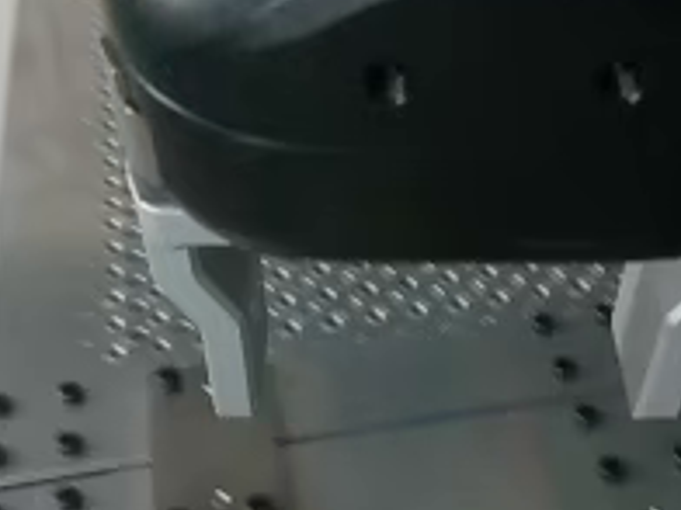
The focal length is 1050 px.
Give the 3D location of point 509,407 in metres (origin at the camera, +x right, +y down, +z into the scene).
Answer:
(0.071, 0.064, 0.441)

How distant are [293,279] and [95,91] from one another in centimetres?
22.4

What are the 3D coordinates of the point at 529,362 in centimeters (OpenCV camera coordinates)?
(8.4, 4.7, 46.2)

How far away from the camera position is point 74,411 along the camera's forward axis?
44.8 cm

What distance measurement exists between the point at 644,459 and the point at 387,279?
0.155m

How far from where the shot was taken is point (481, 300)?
49.6 cm

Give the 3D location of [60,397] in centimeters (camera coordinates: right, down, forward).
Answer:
(-12.0, 6.1, 45.2)

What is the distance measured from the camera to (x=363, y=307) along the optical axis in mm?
496

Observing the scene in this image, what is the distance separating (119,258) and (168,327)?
61 millimetres

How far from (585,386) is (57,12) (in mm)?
480

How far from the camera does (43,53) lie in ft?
2.310

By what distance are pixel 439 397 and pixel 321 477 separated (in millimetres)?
66

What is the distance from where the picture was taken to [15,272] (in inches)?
20.65

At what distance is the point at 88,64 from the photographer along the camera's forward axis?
69.2cm

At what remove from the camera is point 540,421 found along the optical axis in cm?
43.4

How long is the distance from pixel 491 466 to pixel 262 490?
9.2 centimetres

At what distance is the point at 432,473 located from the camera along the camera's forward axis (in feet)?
1.356

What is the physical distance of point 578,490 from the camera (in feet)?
1.326
